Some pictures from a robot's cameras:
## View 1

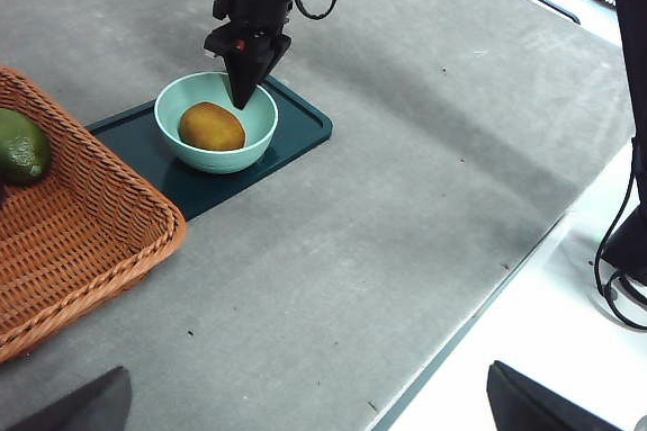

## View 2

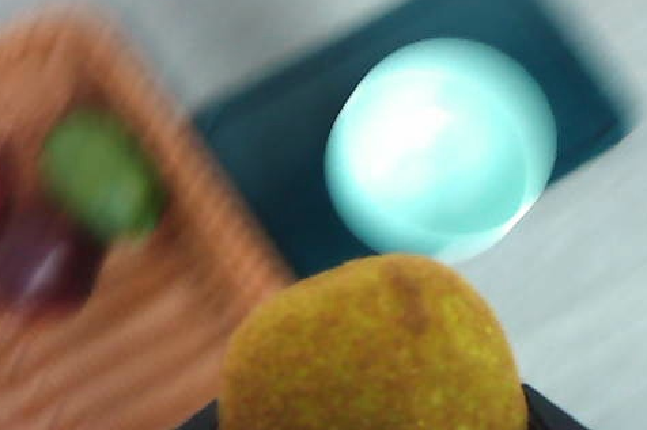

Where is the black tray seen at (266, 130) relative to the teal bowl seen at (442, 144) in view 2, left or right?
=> Left.
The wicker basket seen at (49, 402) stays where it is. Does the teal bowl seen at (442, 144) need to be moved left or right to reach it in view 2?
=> Left.
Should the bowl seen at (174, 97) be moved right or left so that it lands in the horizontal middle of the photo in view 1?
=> Right.
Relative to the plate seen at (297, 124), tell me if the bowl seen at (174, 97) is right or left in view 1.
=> Left.
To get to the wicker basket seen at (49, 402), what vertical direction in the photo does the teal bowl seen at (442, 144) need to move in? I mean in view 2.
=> Down.
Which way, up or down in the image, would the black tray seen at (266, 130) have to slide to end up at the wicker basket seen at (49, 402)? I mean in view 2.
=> Down.
